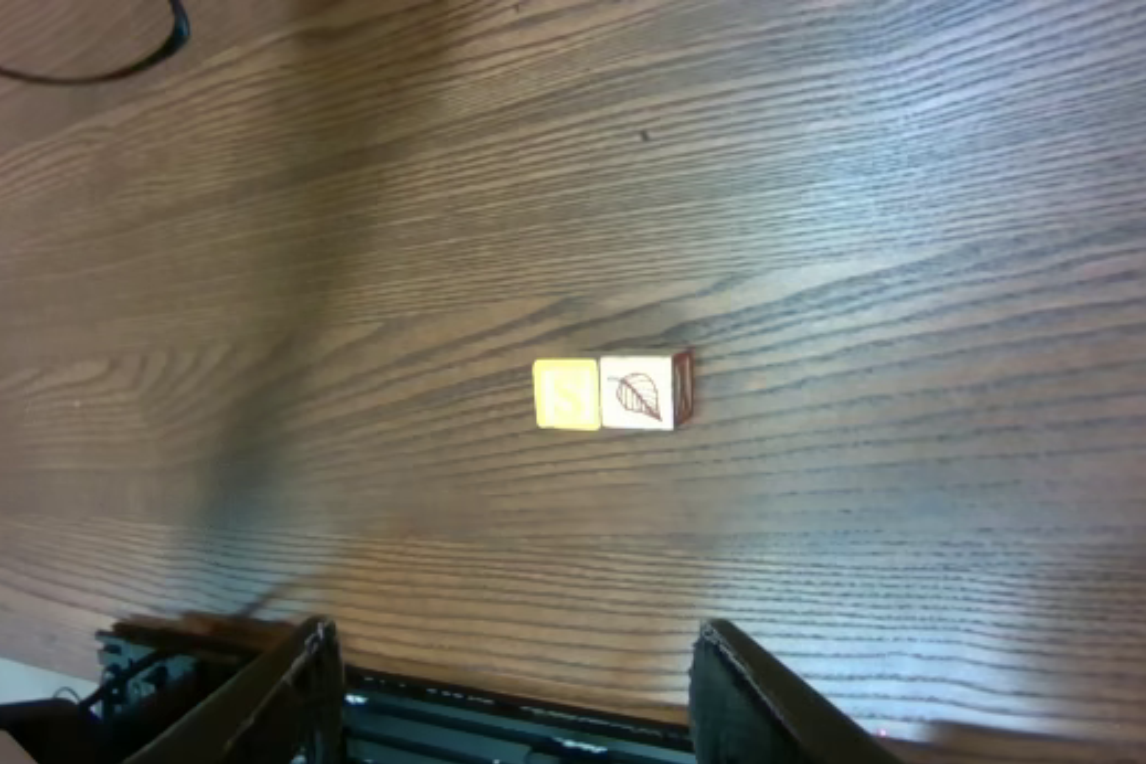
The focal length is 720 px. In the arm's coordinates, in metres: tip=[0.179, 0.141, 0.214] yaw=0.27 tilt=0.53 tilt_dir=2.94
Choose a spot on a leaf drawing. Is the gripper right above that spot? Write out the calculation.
Leaf drawing: at (639, 396)
Going straight down, the gripper lands at: (773, 386)
Gap right in the image ≈ -0.047 m
Gap up in the image ≈ -0.004 m
Image right, in the arm's axes = (cos(yaw), sin(yaw)) = (cos(0.27), sin(0.27)) = (0.964, 0.267)
Image up, in the arm's axes = (-sin(yaw), cos(yaw)) = (-0.267, 0.964)
Move = gap right × image right + gap up × image up = -0.047 × (0.964, 0.267) + (-0.004) × (-0.267, 0.964) = (-0.044, -0.016) m
New position = tip + move = (0.179, 0.141) + (-0.044, -0.016) = (0.135, 0.125) m
Distance to move = √((-0.044)² + (-0.016)²) = 0.047 m
Lined up (within 0.02 m)? 0.047 ≥ 0.02, so no
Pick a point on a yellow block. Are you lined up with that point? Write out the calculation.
Yellow block: at (566, 376)
Going straight down, the gripper lands at: (773, 386)
Gap right in the image ≈ -0.080 m
Gap up in the image ≈ 0.001 m
Image right, in the arm's axes = (cos(yaw), sin(yaw)) = (cos(0.27), sin(0.27)) = (0.964, 0.267)
Image up, in the arm's axes = (-sin(yaw), cos(yaw)) = (-0.267, 0.964)
Move = gap right × image right + gap up × image up = -0.080 × (0.964, 0.267) + 0.001 × (-0.267, 0.964) = (-0.077, -0.020) m
New position = tip + move = (0.179, 0.141) + (-0.077, -0.020) = (0.102, 0.121) m
Distance to move = √((-0.077)² + (-0.020)²) = 0.080 m
Lined up (within 0.02 m)? 0.080 ≥ 0.02, so no
